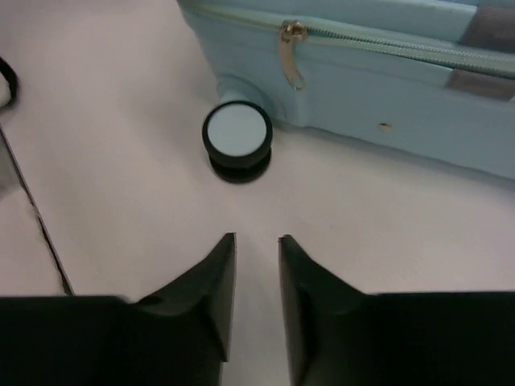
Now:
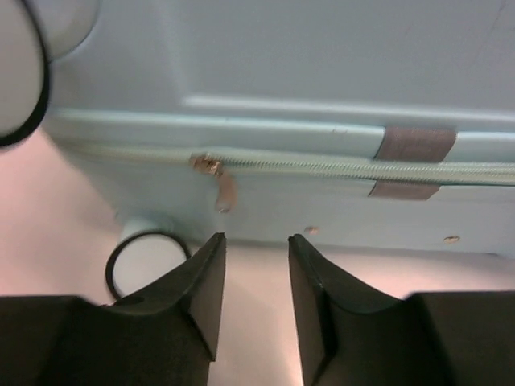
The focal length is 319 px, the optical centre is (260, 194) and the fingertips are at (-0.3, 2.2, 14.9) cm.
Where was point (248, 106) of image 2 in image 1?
out of view
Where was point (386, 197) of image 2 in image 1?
[463, 92]
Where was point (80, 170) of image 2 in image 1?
[193, 29]
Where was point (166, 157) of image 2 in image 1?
[262, 21]
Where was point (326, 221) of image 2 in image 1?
[398, 117]
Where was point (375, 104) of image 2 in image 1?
out of view
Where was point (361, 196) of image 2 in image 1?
[436, 88]
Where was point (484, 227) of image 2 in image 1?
out of view
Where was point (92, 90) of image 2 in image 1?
out of view
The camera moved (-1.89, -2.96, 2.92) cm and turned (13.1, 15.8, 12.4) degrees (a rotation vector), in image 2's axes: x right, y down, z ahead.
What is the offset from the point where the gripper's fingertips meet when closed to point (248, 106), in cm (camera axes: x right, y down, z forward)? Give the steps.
Same point in image 1: out of view, so can't triangulate
Depth ≈ 13.4 cm
Right of the camera = (x − centre x) × depth ÷ focal length = (248 − 260) × 13.4 ÷ 319 = -0.5 cm
Down from the camera = (y − centre y) × depth ÷ focal length = (106 − 194) × 13.4 ÷ 319 = -3.7 cm
From the fingertips = (right, down, depth) − fingertips = (-0.5, -3.7, 13.4) − (-0.3, 2.2, 14.9) = (-0.2, -5.9, -1.5) cm
Between the fingers? no
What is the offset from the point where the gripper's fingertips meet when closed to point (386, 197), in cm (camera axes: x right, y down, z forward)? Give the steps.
Same point in image 1: (463, 92)
Lens distortion: small
Without the rotation = (463, 92) rotated by (-13.1, -15.8, -12.4) degrees = (335, 149)
Parallax in x = 335 − 386 = -51 px
Pixels from centre = 335 − 260 = 75 px
Depth = (focal length × move right − pixels from centre × move ahead) ÷ parallax = (319 × (-1.89) − 75 × 2.92) ÷ (-51) = (-602.91 − 219) ÷ (-51) = -821.91 ÷ (-51) = 16.1 cm
Right of the camera = (x − centre x) × depth ÷ focal length = (386 − 260) × 16.1 ÷ 319 = 6.4 cm
Down from the camera = (y − centre y) × depth ÷ focal length = (197 − 194) × 16.1 ÷ 319 = 0.2 cm
From the fingertips = (right, down, depth) − fingertips = (6.4, 0.2, 16.1) − (-0.3, 2.2, 14.9) = (6.7, -2.0, 1.2) cm
Between the fingers? no
